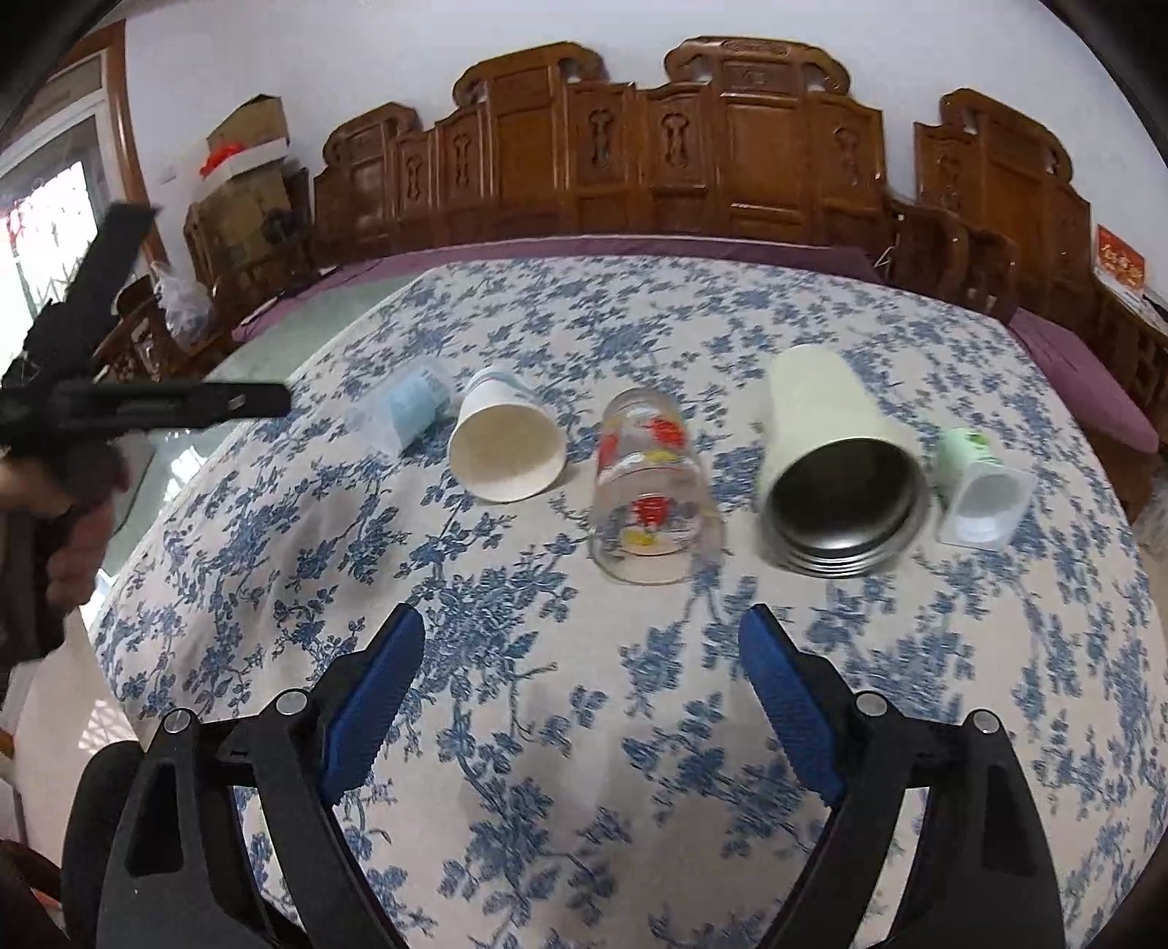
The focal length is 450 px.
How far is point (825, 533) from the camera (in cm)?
22.3
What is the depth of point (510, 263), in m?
0.67
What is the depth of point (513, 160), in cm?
112.8
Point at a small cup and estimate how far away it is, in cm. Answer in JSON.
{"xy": [967, 476], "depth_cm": 19.1}
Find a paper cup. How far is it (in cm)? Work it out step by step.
Pixel: (509, 450)
Edge pixels: (451, 470), (545, 408)
Size in pixels = √((545 - 451)² + (470 - 408)²) = 113 px
True size ≈ 6.9 cm
Distance from the camera = focal length · true size / size in pixels = 450 · 6.9 / 113 = 27.5 cm
